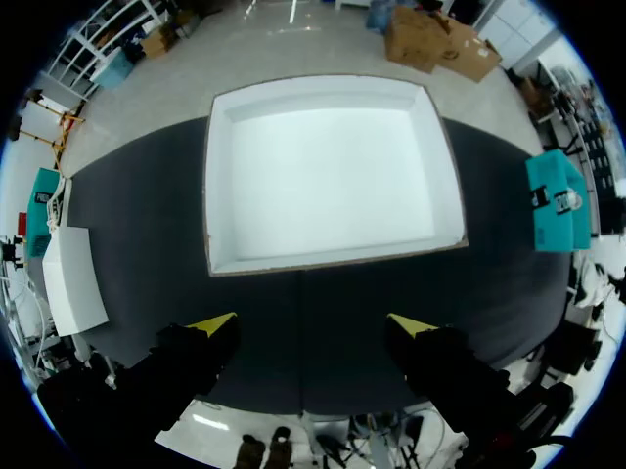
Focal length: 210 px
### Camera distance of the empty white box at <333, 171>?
About 35.1 cm.

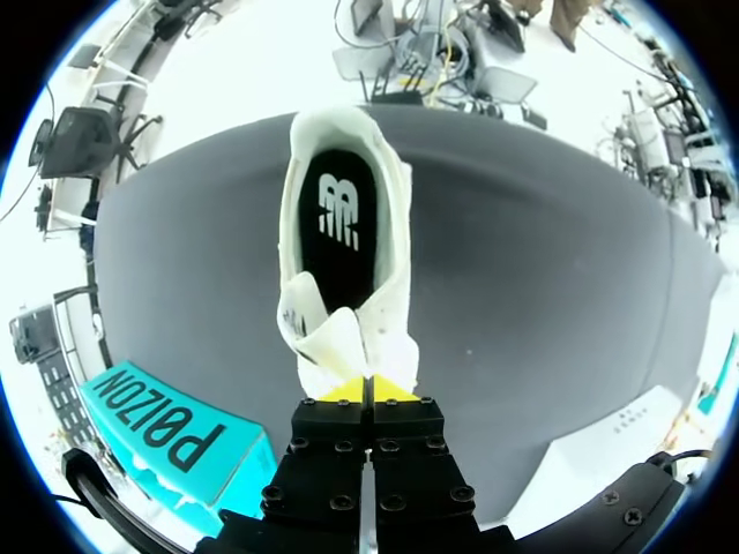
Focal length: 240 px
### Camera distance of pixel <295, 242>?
About 15.5 cm.

